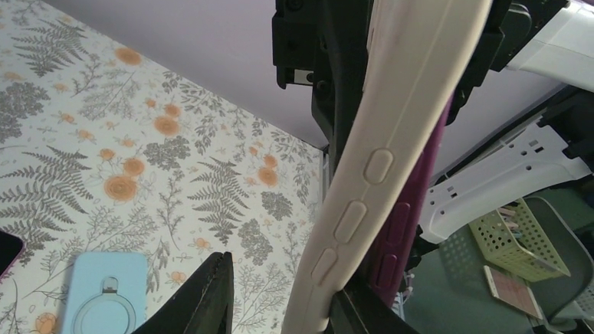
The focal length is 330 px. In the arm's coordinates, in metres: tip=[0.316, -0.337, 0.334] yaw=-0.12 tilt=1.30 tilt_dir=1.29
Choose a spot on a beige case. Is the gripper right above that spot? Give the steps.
Beige case: pixel (432, 1)
Going straight down, the gripper lands at: (276, 269)
Offset right in the image ≈ -0.015 m (measured parallel to the ground, though from here the point appears right of the landing spot)
Offset up in the image ≈ 0.003 m
Image right, in the arm's axes = (cos(yaw), sin(yaw)) = (cos(-0.12), sin(-0.12)) = (0.993, -0.120)
Image up, in the arm's axes = (-sin(yaw), cos(yaw)) = (0.120, 0.993)
Move = offset right × image right + offset up × image up = -0.015 × (0.993, -0.120) + 0.003 × (0.120, 0.993) = (-0.015, 0.005) m
Target = tip + move = (0.316, -0.337) + (-0.015, 0.005) = (0.301, -0.332) m
Distance to move = √((-0.015)² + 0.005²) = 0.016 m
Lined up (within 0.02 m)? 0.016 < 0.02, so yes
